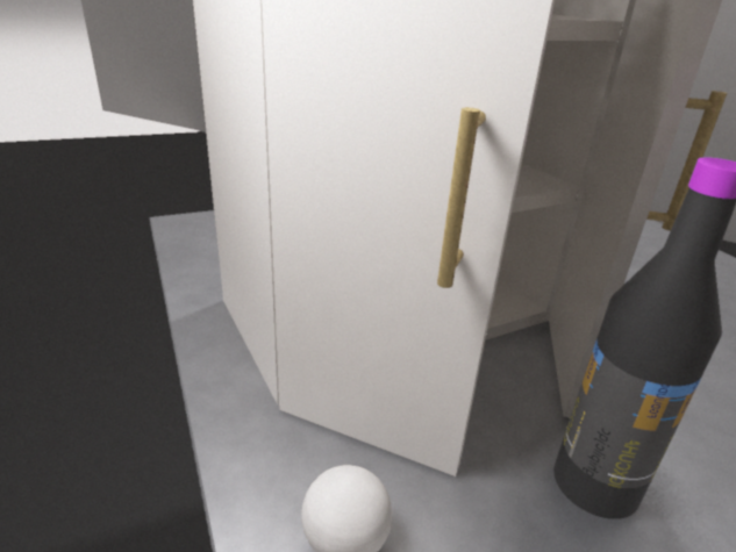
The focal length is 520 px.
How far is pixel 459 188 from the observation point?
31.3 cm

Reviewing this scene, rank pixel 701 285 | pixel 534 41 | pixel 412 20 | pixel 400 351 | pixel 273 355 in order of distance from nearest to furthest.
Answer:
pixel 534 41 < pixel 412 20 < pixel 701 285 < pixel 400 351 < pixel 273 355

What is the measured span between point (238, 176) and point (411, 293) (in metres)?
0.217

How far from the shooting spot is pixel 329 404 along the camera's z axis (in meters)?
0.498

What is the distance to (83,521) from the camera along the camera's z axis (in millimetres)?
1356

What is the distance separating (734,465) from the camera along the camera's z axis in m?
0.504

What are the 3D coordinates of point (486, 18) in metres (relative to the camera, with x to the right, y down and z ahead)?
(0.068, -0.149, 0.298)

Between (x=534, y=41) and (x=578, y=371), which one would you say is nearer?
(x=534, y=41)

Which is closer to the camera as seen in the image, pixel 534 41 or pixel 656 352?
pixel 534 41

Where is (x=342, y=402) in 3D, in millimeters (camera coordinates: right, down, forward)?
(-24, 120, 489)

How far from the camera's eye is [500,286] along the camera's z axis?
747 mm

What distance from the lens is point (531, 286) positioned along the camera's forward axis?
2.328 feet

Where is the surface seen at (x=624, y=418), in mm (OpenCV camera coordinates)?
(196, 109, 395)

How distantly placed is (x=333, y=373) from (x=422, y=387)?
3.42 inches

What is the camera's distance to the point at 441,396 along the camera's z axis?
1.432ft

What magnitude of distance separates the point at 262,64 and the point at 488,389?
0.407m

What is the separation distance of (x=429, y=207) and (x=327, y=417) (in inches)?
9.84

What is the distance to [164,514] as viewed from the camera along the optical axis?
4.547 ft

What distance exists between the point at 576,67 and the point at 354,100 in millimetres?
353

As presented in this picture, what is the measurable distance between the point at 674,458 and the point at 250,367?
0.449m

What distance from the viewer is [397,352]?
435 mm

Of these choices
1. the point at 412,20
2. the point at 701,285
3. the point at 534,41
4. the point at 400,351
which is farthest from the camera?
the point at 400,351
